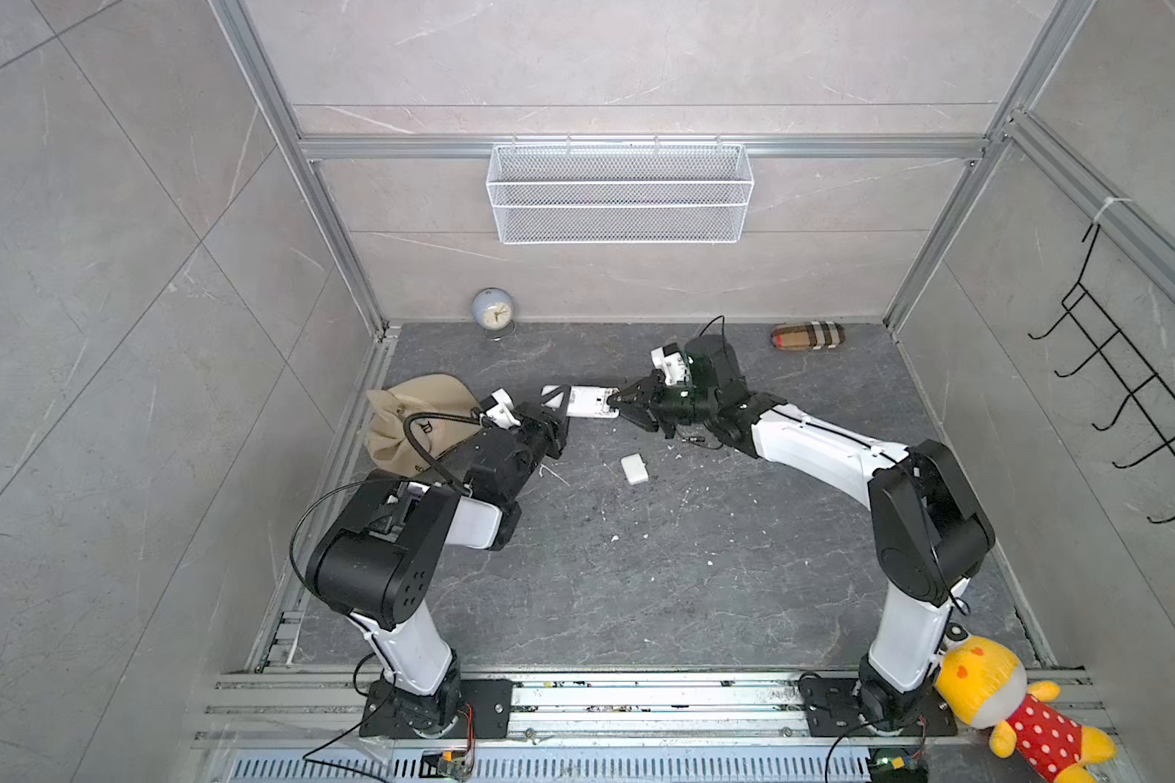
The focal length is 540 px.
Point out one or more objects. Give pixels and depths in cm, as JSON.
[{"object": "white battery cover", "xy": [635, 468], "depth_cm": 99.0}, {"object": "aluminium base rail", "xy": [702, 730], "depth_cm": 74.1}, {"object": "plaid striped slipper", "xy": [818, 335], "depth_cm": 116.2}, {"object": "yellow plush toy", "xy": [984, 680], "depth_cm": 70.9}, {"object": "small round grey clock", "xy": [492, 307], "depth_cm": 116.0}]
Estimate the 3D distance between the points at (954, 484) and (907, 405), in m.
0.639
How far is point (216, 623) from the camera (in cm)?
77.4
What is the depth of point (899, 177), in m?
1.000
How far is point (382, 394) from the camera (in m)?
1.017
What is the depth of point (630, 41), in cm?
81.3
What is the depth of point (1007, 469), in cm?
94.6
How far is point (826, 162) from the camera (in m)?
0.980
